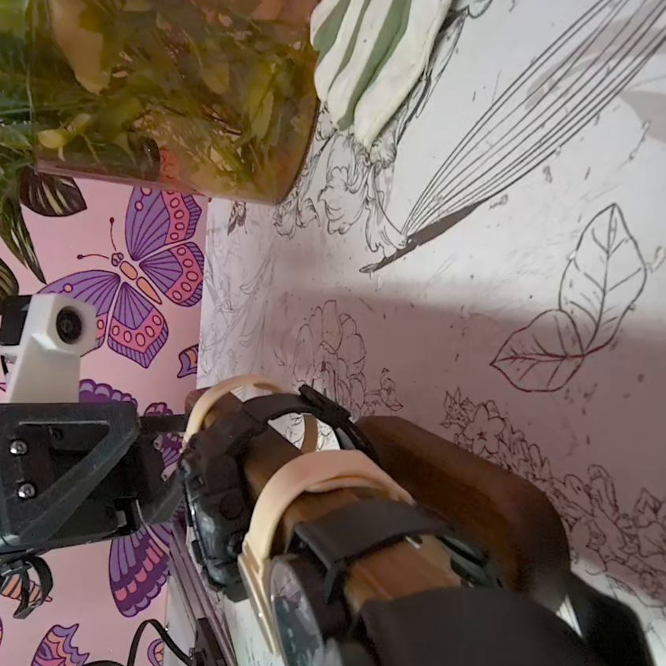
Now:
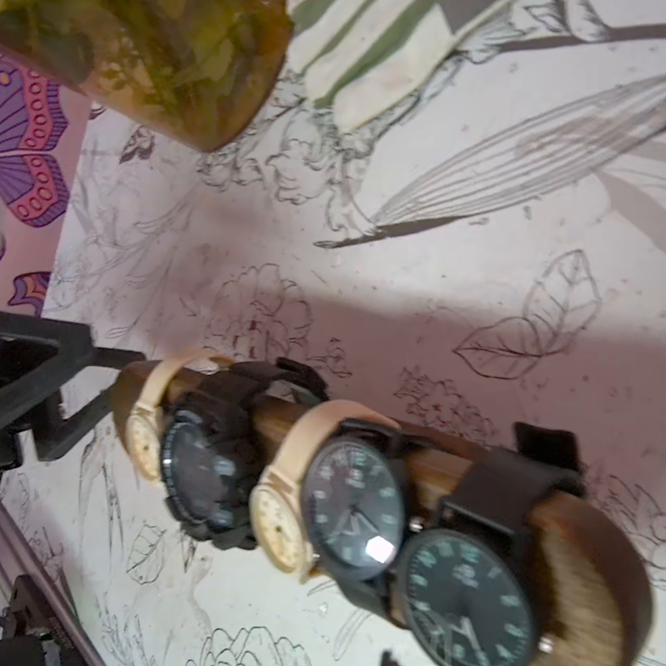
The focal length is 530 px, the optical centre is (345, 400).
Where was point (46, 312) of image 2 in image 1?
[199, 379]
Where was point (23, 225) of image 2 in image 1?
[179, 307]
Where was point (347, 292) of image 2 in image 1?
[390, 316]
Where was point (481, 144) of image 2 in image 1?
[490, 109]
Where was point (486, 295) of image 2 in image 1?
[516, 290]
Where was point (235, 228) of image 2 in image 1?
[302, 271]
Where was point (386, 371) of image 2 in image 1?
[431, 399]
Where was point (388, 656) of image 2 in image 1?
out of view
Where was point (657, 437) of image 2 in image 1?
out of view
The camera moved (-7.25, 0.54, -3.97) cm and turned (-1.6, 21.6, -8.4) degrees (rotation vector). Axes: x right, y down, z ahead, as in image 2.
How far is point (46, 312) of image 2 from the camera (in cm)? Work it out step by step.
Match in image 1: (199, 379)
Lens distortion: small
Corrected for the turn = (199, 379) rotated by (1.6, -21.6, 8.4) degrees = (-47, 316)
Disparity in x = -47 − 46 = -93 px
Pixels from centre = -47 − 345 = -392 px
Depth = (focal length × move right − pixels from centre × move ahead) ÷ disparity = (530 × (-7.25) − (-392) × (-3.97)) ÷ (-93) = (-3842.5 − 1556.24) ÷ (-93) = -5398.74 ÷ (-93) = 58.1 cm
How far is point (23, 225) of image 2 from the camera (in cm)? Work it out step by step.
Match in image 1: (179, 307)
Lens distortion: small, but non-square pixels can throw off triangulation
Depth by eye ≈ 62.3 cm
